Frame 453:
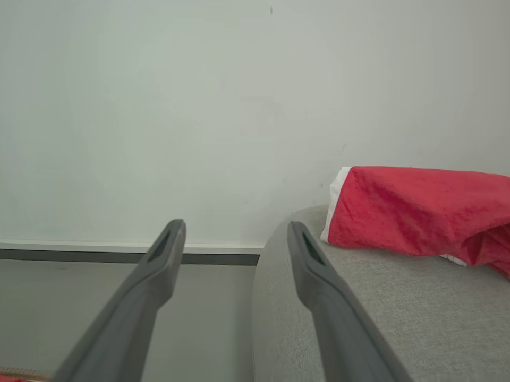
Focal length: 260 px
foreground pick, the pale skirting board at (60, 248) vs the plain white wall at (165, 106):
The plain white wall
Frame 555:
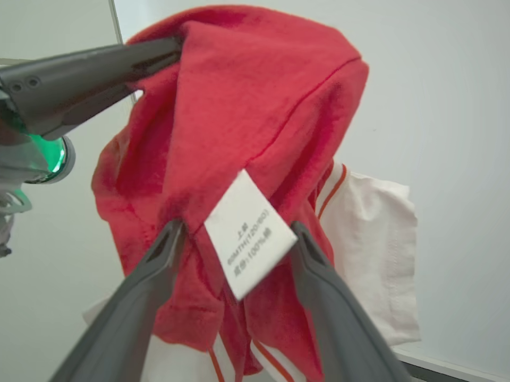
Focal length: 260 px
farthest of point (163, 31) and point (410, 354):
Point (410, 354)
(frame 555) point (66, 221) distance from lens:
23.5 in
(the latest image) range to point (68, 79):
4.1 in
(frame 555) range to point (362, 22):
20.7 in
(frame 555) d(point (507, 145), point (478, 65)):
5.5 in
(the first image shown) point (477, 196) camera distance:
8.5 in
